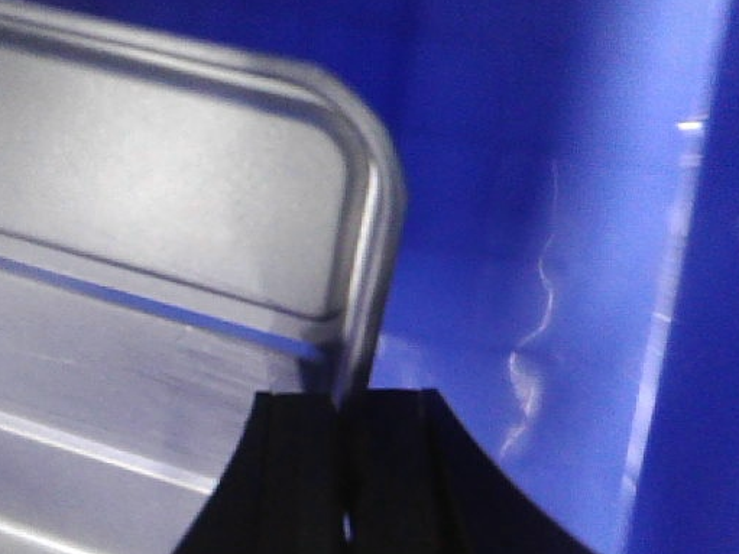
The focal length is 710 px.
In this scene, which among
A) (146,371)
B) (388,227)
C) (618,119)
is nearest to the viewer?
(388,227)

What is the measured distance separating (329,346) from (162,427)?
48 millimetres

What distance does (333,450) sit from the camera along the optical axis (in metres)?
0.100

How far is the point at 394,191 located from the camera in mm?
111

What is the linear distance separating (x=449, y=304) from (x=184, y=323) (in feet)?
0.439

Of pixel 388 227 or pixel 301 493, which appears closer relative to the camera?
pixel 301 493

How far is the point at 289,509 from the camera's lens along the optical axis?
88 millimetres

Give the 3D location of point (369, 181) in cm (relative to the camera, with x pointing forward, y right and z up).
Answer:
(11.2, 0.0, 1.5)

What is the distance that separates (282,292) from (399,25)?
0.506 feet

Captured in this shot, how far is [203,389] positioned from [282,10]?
159 mm

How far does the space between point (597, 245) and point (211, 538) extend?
190 millimetres

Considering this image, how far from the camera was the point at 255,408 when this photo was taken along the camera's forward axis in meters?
0.110

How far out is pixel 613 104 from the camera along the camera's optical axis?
0.240m

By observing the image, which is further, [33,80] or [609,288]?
[609,288]

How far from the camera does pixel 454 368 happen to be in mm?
250

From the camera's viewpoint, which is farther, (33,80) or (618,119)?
(618,119)

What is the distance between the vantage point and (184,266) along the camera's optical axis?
12.5 centimetres

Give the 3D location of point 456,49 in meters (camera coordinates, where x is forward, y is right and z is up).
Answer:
(0.246, 0.030, 0.079)

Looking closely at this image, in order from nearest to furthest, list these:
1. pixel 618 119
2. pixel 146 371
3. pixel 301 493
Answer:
pixel 301 493 < pixel 146 371 < pixel 618 119

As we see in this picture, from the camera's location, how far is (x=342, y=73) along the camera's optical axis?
25.1 centimetres

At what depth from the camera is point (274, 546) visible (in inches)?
3.21

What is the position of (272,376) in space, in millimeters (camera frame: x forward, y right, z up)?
(128, -17, -18)

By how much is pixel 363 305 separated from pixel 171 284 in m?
0.036
